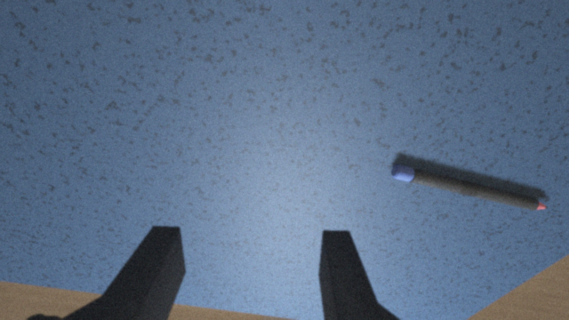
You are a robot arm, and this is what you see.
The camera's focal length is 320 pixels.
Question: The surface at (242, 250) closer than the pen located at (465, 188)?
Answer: no

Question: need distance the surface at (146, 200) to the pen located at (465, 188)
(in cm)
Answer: 19.5 centimetres

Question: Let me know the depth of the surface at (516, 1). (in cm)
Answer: 12.8 centimetres

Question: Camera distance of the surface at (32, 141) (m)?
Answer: 0.172 metres

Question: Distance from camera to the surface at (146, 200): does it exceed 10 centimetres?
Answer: yes

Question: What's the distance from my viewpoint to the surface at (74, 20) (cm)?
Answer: 13.1 centimetres

